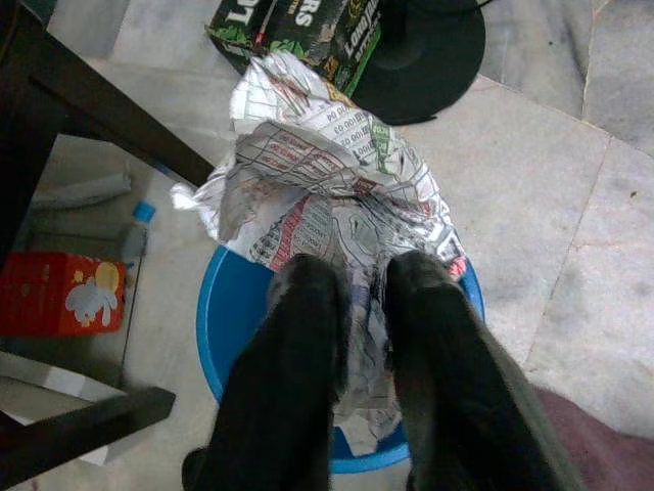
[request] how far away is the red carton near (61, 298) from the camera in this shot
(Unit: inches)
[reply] 22.1 in
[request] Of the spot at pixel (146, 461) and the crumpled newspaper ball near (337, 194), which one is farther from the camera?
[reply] the spot at pixel (146, 461)
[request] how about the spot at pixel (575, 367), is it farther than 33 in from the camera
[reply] no
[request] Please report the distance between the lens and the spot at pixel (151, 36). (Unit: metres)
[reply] 0.765 m
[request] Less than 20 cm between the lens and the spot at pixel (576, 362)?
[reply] no
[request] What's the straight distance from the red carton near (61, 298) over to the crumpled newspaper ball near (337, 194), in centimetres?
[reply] 58.6 cm
